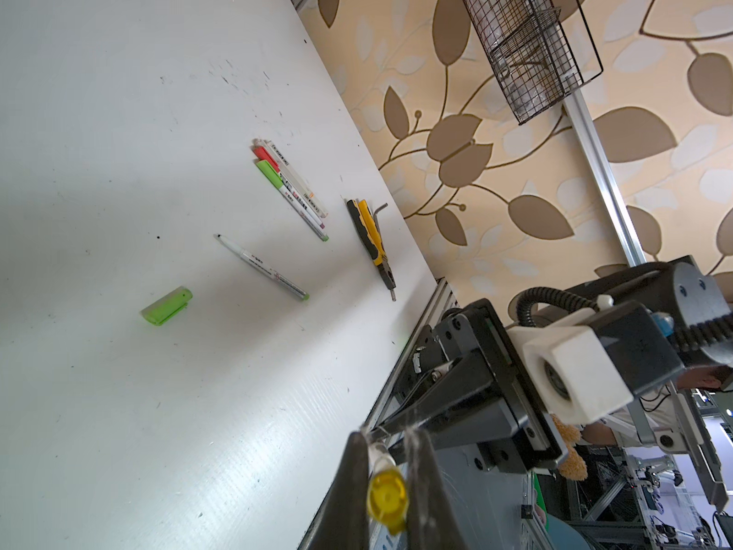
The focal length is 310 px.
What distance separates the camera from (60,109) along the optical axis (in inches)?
11.46

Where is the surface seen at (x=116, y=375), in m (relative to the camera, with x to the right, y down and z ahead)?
(-0.195, 0.074, 0.257)

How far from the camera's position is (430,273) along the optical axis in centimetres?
76.7

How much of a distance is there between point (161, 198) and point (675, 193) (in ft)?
2.756

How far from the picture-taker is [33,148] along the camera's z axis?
0.880 ft

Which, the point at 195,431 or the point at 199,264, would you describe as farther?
the point at 199,264

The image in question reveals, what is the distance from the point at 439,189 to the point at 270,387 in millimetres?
594

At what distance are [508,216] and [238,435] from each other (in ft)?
2.200

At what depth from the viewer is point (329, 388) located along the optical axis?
16.10 inches

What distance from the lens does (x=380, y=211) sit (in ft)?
2.210

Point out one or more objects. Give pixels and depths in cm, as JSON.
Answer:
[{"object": "yellow pen cap", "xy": [387, 495], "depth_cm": 9.0}, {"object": "loose green cap", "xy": [167, 306], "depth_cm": 29.3}, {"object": "uncapped pen", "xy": [261, 267], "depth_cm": 38.8}]

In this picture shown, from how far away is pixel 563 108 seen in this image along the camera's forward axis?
1.930 ft

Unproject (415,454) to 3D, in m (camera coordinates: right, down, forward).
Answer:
(0.013, 0.044, 0.079)

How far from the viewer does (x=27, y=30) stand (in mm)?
293

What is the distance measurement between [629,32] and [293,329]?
72.9 centimetres

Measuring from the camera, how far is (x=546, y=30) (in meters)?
0.515

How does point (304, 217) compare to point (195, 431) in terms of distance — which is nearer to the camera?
point (195, 431)

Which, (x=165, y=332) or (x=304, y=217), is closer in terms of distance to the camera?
(x=165, y=332)
